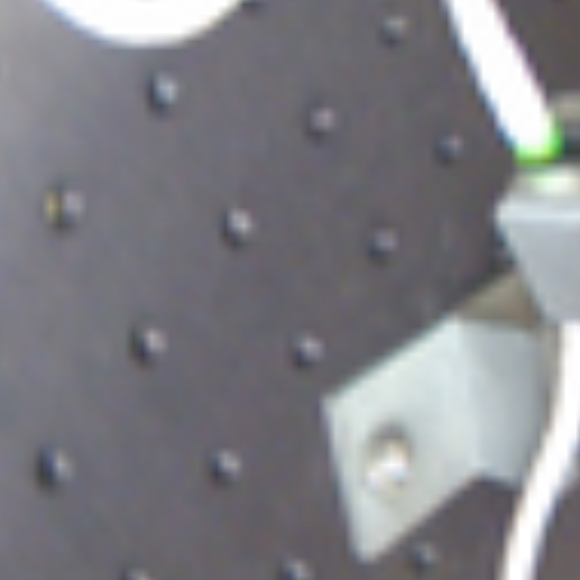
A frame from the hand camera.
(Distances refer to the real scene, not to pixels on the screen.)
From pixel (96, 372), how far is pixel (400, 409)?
The distance is about 6.9 centimeters.

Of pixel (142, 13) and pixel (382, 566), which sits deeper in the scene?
Pixel (382, 566).

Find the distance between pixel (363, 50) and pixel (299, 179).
Looks like 2.6 centimeters.

